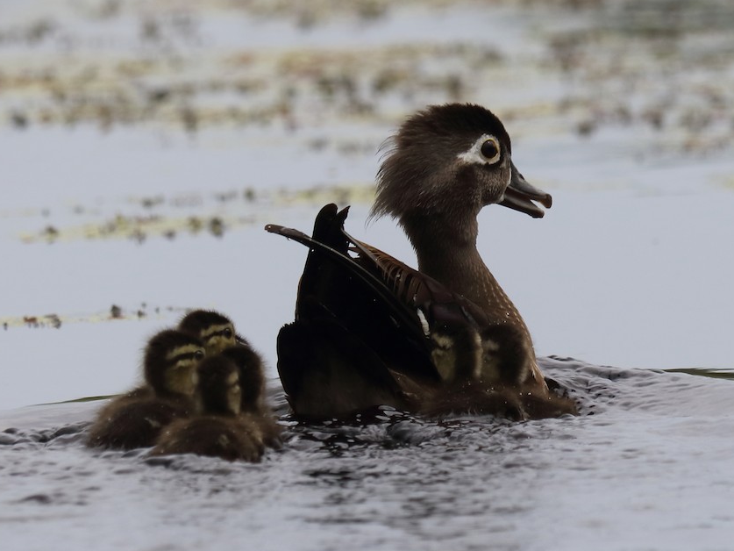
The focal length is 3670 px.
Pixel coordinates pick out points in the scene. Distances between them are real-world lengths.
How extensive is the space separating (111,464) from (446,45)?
29.8 m

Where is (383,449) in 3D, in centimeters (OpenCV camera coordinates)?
(7, 69, 1447)

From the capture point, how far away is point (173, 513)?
41.6 ft

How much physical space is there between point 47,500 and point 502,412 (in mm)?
2744

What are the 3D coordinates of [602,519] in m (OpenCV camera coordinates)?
(0.80, 0.83, 12.42)

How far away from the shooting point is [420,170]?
16914 millimetres

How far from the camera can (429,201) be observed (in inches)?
666

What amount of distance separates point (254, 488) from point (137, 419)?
1652 mm

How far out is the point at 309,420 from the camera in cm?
1566

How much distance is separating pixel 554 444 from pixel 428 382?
1.52 metres

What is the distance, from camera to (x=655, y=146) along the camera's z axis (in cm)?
3121

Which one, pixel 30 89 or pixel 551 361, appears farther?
pixel 30 89

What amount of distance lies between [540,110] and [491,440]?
19801 mm

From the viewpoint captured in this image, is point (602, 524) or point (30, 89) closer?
point (602, 524)

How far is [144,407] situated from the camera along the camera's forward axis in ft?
49.4

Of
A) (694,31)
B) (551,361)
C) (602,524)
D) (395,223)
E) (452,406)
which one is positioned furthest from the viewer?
(694,31)

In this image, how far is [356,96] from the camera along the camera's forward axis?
36.7m

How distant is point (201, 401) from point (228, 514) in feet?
7.67

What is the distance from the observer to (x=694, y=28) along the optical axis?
45.2 metres

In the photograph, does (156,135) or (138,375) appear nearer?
(138,375)

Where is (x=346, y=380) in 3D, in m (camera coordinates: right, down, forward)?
(-0.08, 0.44, 15.36)

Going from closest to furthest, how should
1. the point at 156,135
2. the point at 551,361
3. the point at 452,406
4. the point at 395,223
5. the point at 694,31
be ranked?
the point at 452,406 < the point at 551,361 < the point at 395,223 < the point at 156,135 < the point at 694,31

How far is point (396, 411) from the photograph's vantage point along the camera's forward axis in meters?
15.4
